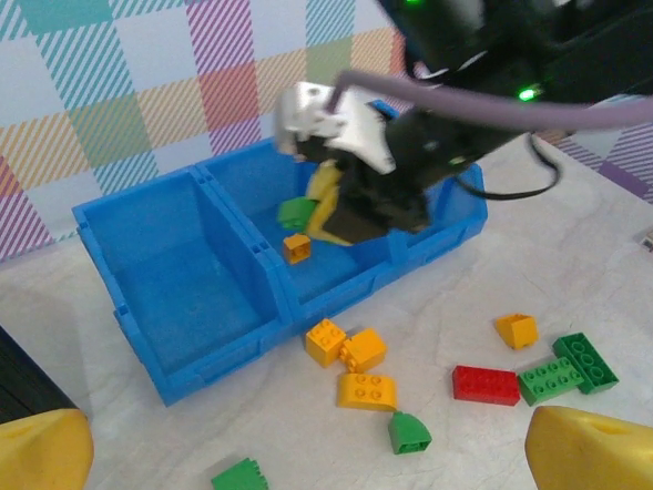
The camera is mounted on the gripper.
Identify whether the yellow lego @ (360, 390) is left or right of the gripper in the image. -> Right.
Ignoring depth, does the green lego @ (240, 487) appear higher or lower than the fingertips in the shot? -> Lower.
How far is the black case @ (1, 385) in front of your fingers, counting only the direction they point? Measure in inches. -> 6.9 in.
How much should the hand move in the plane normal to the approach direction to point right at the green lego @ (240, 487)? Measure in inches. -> Left by 2.2 in, then down by 10.6 in.
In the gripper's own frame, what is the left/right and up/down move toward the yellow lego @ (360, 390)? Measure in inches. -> Right by 2.3 in, then down by 9.5 in.
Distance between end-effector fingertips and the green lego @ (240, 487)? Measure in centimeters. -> 33.4 cm.
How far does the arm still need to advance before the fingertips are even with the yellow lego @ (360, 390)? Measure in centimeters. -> 28.3 cm.
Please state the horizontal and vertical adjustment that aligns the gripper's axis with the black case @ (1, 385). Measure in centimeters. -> Left by 21.9 cm, then down by 14.0 cm.
